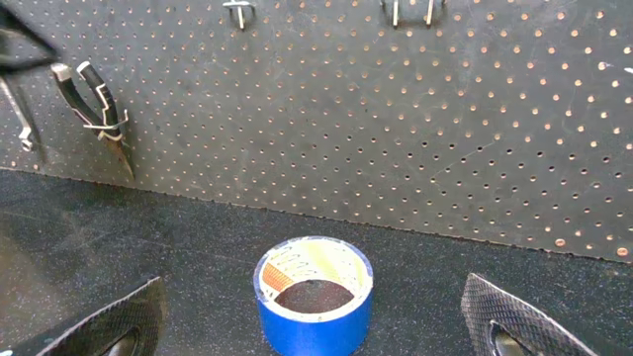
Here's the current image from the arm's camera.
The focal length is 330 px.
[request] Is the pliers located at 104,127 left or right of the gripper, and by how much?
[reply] 10.7 inches to the left
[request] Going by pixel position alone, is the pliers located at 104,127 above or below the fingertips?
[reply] above
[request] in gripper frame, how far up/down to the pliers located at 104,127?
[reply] 2.3 inches down
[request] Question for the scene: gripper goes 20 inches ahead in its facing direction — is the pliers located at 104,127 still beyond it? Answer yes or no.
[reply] no
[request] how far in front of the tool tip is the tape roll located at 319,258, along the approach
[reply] about 6.0 inches
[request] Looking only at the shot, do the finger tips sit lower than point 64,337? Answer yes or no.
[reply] no
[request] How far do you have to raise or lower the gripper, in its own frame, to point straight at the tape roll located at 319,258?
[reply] 5.0 inches down
